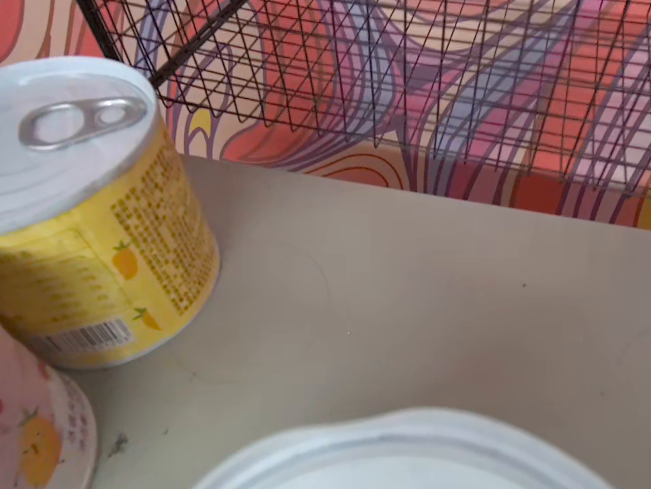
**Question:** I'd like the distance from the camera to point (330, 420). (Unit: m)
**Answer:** Around 0.137 meters.

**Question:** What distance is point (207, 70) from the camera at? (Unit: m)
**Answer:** It's about 0.456 meters away.

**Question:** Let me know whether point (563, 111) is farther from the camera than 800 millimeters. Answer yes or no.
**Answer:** no

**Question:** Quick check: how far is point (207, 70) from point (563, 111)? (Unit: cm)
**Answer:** approx 31.7 centimeters

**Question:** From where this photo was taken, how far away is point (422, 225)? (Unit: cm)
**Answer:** Its depth is about 18.7 centimeters.

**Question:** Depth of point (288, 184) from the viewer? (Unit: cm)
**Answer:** Looks like 21.4 centimeters.

